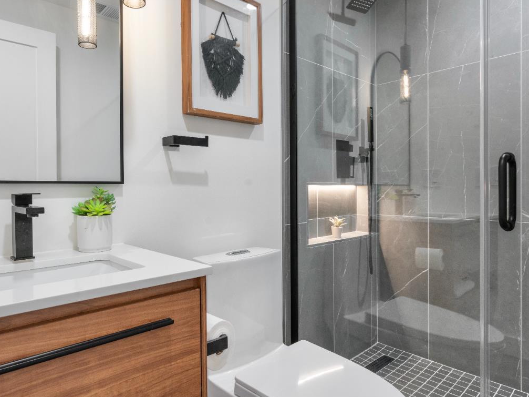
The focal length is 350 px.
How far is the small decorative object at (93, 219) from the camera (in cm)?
102.1
